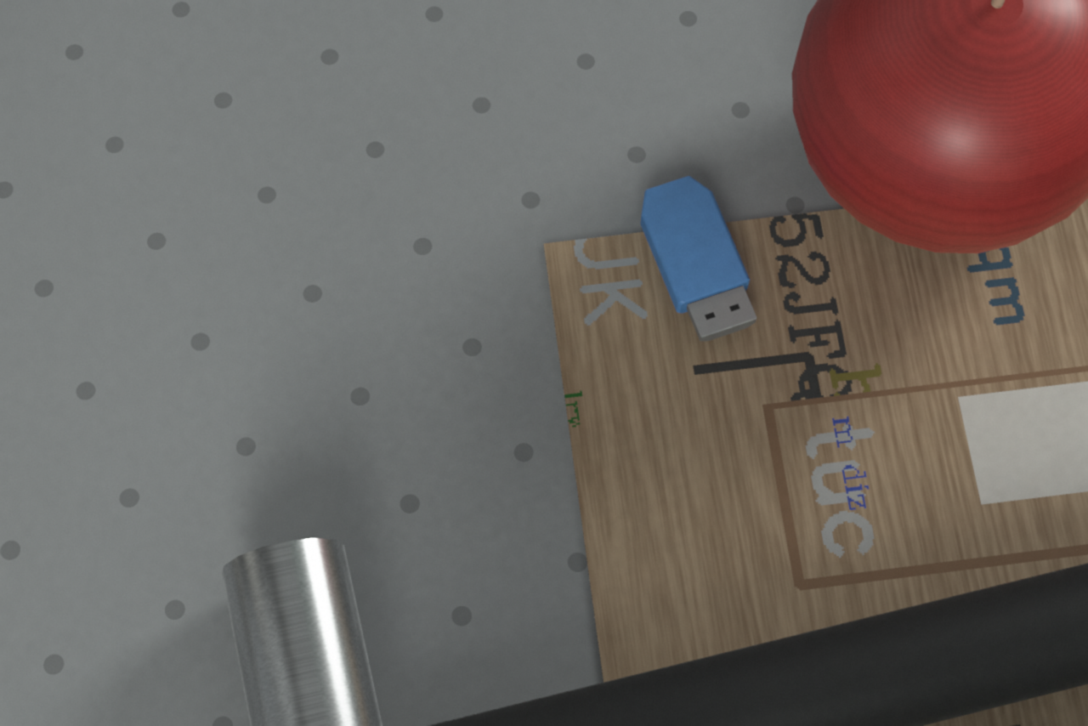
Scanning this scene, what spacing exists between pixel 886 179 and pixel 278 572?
0.504 ft

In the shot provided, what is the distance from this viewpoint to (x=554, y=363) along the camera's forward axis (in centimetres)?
42.3

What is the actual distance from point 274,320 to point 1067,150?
18.3 cm

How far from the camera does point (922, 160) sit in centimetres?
38.0

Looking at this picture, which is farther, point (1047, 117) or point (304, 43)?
point (304, 43)

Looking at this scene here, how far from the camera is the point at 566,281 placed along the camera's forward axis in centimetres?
42.9

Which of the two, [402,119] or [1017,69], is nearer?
[1017,69]

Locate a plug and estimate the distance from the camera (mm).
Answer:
(697, 258), 424 mm

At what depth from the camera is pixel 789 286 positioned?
429 millimetres

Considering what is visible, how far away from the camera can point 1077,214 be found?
0.43m

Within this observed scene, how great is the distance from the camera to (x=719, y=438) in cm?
41.6

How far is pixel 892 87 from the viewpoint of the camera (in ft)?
1.24

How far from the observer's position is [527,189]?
0.44 m

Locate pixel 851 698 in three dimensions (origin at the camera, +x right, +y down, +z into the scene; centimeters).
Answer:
(6.3, 6.9, 37.1)

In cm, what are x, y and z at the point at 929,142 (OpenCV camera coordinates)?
(8.0, -4.6, 37.7)

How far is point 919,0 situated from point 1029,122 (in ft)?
0.11

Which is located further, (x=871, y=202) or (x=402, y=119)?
(x=402, y=119)

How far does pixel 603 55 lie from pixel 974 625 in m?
0.17
